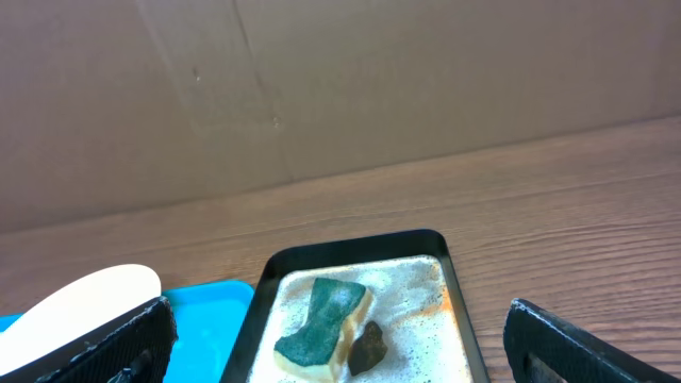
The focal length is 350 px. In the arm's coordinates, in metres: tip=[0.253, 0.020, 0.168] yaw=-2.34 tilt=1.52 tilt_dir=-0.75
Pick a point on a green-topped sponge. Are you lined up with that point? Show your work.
Green-topped sponge: pixel (311, 351)
Going straight down, the gripper lands: below the image
Gap right in the image ~ -0.056 m
Gap up in the image ~ 0.110 m
Image right, in the arm's axes = (cos(yaw), sin(yaw)) = (cos(-2.34), sin(-2.34)) = (-0.696, -0.718)
Image up, in the arm's axes = (-sin(yaw), cos(yaw)) = (0.718, -0.696)
Move = gap right * image right + gap up * image up = -0.056 * (-0.696, -0.718) + 0.110 * (0.718, -0.696) = (0.118, -0.036) m
Goal = tip + move = (0.253, 0.020) + (0.118, -0.036) = (0.371, -0.016) m
Length of the move = sqrt(0.118**2 + (-0.036)**2) = 0.123 m
Lined up (within 0.02 m)? 0.123 >= 0.02, so no
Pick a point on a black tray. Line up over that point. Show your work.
Black tray: pixel (405, 244)
Going straight down, the gripper lands: below the image
Gap right in the image ~ 0.036 m
Gap up in the image ~ 0.231 m
Image right, in the arm's axes = (cos(yaw), sin(yaw)) = (cos(-2.34), sin(-2.34)) = (-0.696, -0.718)
Image up, in the arm's axes = (-sin(yaw), cos(yaw)) = (0.718, -0.696)
Move = gap right * image right + gap up * image up = 0.036 * (-0.696, -0.718) + 0.231 * (0.718, -0.696) = (0.141, -0.187) m
Goal = tip + move = (0.253, 0.020) + (0.141, -0.187) = (0.394, -0.167) m
Length of the move = sqrt(0.141**2 + (-0.187)**2) = 0.234 m
Lined up to begin with (within 0.02 m)? 0.234 >= 0.02, so no
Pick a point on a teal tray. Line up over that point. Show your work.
Teal tray: pixel (209, 304)
Going straight down, the gripper lands: below the image
Gap right in the image ~ -0.192 m
Gap up in the image ~ 0.215 m
Image right, in the arm's axes = (cos(yaw), sin(yaw)) = (cos(-2.34), sin(-2.34)) = (-0.696, -0.718)
Image up, in the arm's axes = (-sin(yaw), cos(yaw)) = (0.718, -0.696)
Move = gap right * image right + gap up * image up = -0.192 * (-0.696, -0.718) + 0.215 * (0.718, -0.696) = (0.288, -0.012) m
Goal = tip + move = (0.253, 0.020) + (0.288, -0.012) = (0.541, 0.008) m
Length of the move = sqrt(0.288**2 + (-0.012)**2) = 0.288 m
Lined up to begin with (within 0.02 m)? 0.288 >= 0.02, so no
